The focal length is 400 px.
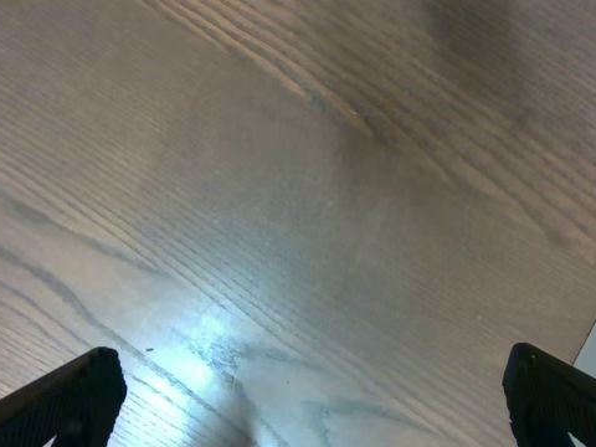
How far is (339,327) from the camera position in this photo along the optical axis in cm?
32.4

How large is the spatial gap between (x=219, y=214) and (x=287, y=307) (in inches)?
3.64

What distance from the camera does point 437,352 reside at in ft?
1.059

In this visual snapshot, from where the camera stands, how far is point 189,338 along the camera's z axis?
12.76 inches

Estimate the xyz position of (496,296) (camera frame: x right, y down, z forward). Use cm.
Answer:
(16.0, 5.9, 32.2)

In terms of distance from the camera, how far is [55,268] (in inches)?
12.80

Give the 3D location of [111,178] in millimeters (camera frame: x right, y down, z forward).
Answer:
(-150, -36, 325)

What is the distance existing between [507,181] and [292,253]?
182 millimetres

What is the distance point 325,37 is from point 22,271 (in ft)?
1.013

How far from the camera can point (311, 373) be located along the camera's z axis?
324 mm

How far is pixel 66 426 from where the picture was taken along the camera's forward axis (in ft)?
0.268

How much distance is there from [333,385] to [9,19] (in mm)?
395

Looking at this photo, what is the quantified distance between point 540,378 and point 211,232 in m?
0.274

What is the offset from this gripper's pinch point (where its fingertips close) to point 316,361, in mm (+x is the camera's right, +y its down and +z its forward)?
(14, 77, 229)

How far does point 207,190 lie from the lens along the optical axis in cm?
32.4

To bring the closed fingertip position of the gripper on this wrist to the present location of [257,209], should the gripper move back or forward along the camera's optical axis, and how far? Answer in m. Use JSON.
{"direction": "forward", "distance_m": 0.229}

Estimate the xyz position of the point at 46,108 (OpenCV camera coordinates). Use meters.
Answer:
(-0.203, -0.093, 0.325)

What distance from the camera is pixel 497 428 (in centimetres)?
32.2

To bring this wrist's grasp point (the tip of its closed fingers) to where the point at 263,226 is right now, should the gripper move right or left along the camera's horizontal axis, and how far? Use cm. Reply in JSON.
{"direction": "left", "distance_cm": 2.7}

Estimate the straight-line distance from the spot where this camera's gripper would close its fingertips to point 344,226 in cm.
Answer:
23.3

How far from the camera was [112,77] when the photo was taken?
0.326 metres

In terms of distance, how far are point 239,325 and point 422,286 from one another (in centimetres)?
15.1
